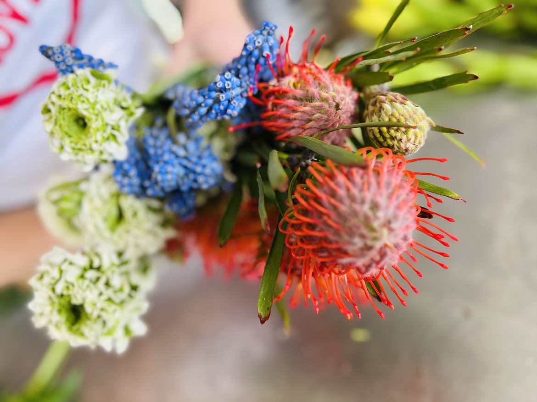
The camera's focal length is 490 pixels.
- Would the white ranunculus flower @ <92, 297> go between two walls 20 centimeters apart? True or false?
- True
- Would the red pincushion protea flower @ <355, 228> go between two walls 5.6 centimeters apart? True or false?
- False
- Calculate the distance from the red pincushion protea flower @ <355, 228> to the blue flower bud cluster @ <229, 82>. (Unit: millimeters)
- Around 118 millimeters.
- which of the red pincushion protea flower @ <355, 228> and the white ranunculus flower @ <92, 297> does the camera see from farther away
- That would be the white ranunculus flower.
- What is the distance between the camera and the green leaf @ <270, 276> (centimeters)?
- Depth: 27.2 centimeters.
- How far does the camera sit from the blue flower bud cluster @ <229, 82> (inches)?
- Roughly 11.2 inches from the viewpoint.
